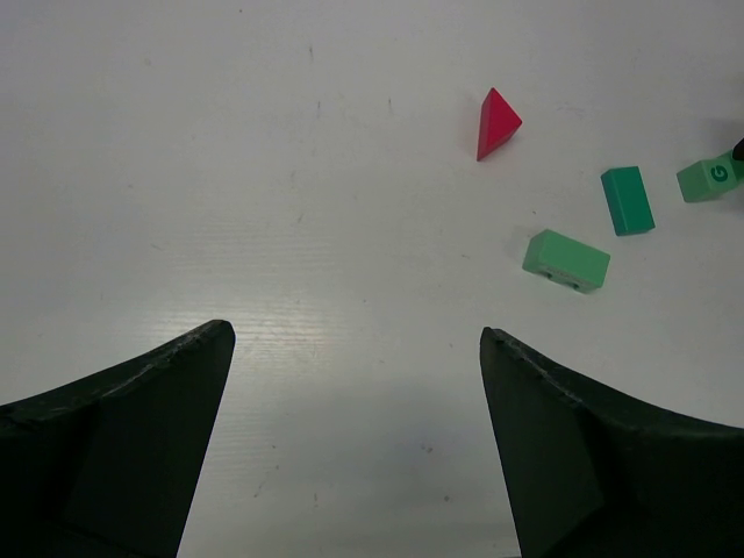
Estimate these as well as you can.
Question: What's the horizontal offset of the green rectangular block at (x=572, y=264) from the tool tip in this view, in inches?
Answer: 6.5 inches to the right to line up with the green rectangular block at (x=572, y=264).

